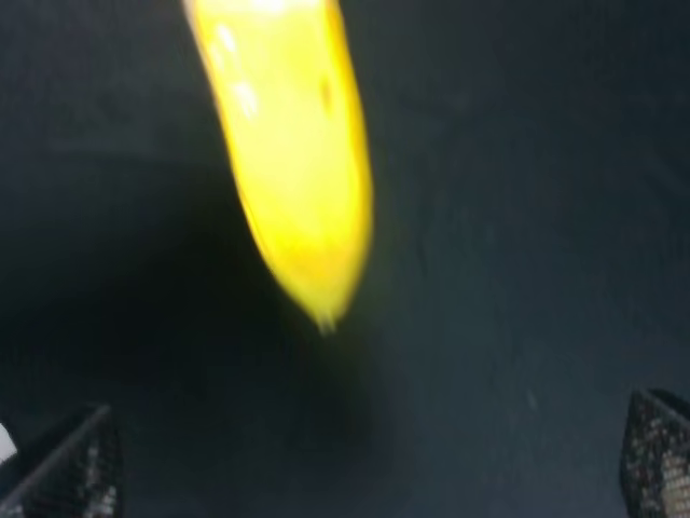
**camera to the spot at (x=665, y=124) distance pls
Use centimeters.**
42.3 centimeters

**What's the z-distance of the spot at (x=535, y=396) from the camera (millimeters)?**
411 millimeters

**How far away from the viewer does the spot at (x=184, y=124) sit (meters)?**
0.386 meters

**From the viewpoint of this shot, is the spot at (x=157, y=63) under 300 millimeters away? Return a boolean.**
false

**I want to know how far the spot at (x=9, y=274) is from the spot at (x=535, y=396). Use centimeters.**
31.9 centimeters

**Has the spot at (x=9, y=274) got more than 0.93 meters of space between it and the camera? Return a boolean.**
false

